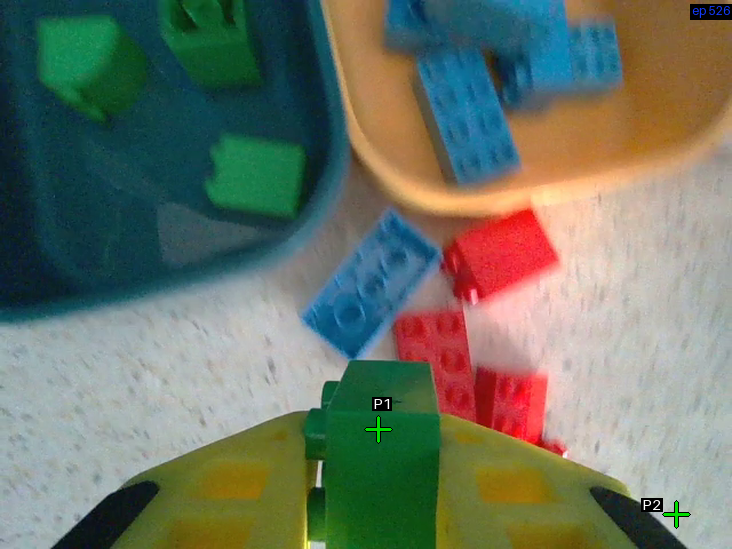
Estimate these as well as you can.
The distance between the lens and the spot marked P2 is 0.215 meters.
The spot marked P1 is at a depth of 0.074 meters.
